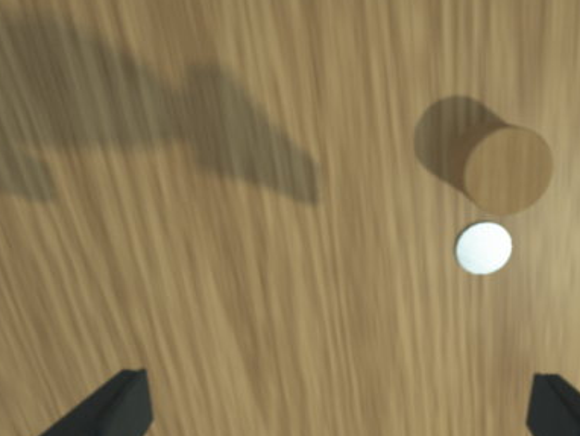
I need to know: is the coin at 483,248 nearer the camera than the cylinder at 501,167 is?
no

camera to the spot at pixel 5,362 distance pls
I'd say 25.0cm.

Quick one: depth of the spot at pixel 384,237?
Depth: 20.8cm.

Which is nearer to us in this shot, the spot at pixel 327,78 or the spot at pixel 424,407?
the spot at pixel 327,78

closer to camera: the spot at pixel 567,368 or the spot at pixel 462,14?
Looks like the spot at pixel 462,14.

